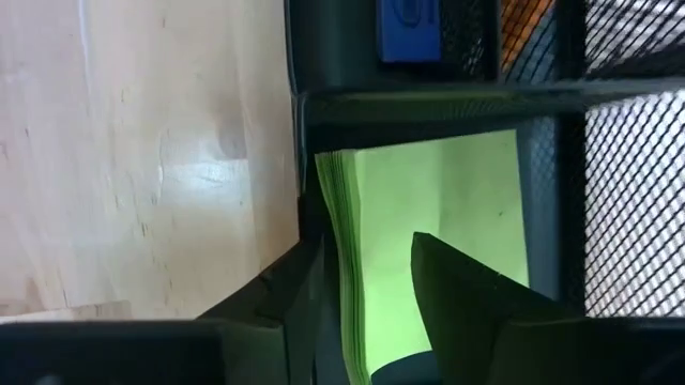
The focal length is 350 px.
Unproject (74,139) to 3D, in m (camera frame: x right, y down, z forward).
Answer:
(-0.087, -0.016, 0.113)

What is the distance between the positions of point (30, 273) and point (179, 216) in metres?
0.05

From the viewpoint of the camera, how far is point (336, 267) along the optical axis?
0.12 metres

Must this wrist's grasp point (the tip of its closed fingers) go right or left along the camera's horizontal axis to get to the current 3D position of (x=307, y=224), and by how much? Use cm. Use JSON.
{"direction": "left", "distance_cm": 2.2}

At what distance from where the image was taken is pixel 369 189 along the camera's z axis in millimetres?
114

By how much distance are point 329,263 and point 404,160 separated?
0.04 metres

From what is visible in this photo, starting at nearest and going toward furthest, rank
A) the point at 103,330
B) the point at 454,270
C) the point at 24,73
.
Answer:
the point at 103,330
the point at 454,270
the point at 24,73

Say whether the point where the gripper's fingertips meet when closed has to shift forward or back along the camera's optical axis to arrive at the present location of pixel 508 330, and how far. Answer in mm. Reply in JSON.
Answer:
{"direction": "back", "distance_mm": 50}

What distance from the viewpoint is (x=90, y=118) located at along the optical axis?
0.11 meters

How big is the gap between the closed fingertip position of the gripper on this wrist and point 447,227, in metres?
0.03

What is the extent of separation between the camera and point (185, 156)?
117 mm

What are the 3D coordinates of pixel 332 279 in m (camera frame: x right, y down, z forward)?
(-0.003, 0.030, 0.117)

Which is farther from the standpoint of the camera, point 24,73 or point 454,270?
point 24,73

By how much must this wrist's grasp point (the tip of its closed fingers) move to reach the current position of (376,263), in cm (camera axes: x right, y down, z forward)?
(0.1, 0.6, 0.6)

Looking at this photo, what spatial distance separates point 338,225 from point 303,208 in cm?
1.5

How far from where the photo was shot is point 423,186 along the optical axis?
11.7 centimetres

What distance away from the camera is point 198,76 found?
0.12 m

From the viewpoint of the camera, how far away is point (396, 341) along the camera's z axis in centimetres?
11.9

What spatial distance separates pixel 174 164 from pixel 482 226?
10.8 centimetres

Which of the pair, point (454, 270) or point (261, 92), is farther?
point (261, 92)

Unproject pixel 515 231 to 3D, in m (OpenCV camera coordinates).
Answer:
(0.063, 0.015, 0.124)

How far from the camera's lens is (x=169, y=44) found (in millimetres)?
114

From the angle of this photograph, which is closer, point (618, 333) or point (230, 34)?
point (618, 333)

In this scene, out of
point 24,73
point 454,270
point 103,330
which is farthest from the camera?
point 24,73

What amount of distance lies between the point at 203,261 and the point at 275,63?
7.2 centimetres

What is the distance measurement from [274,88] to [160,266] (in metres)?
0.07

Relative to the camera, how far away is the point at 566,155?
125 millimetres
